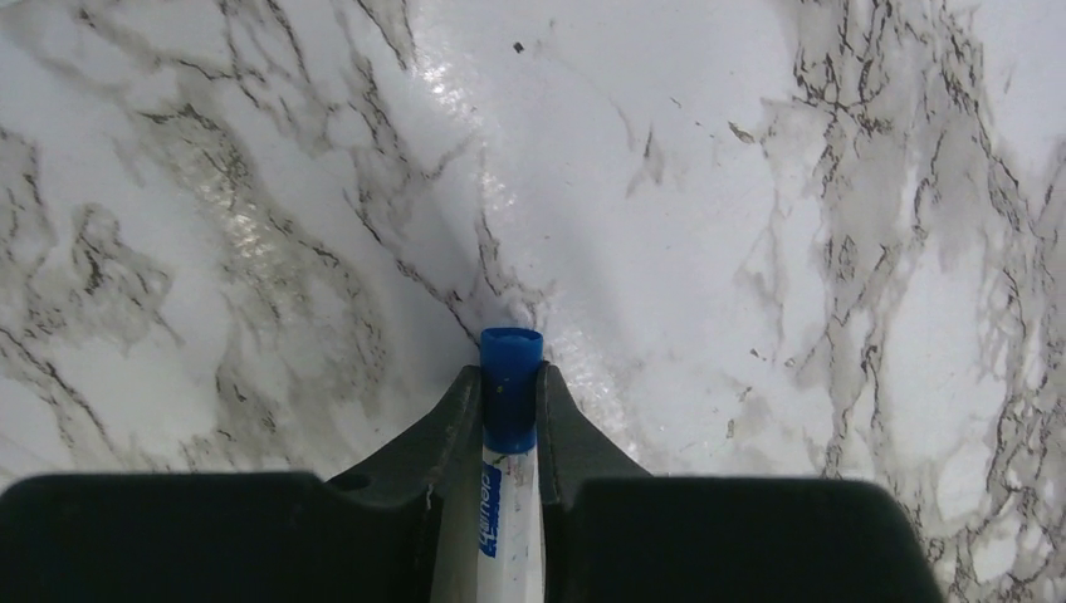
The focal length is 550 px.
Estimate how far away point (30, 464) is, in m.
0.134
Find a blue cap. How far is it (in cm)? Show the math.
Position in the image: (511, 415)
Opposite edges: (511, 328), (511, 454)
Span in the image = 454 - 328 = 126 px
True span ≈ 3.4 cm
Distance from the camera = focal length * true span / span in the image = 550 * 3.4 / 126 = 14.8 cm
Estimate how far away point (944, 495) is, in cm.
20.3
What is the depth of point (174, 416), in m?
0.138
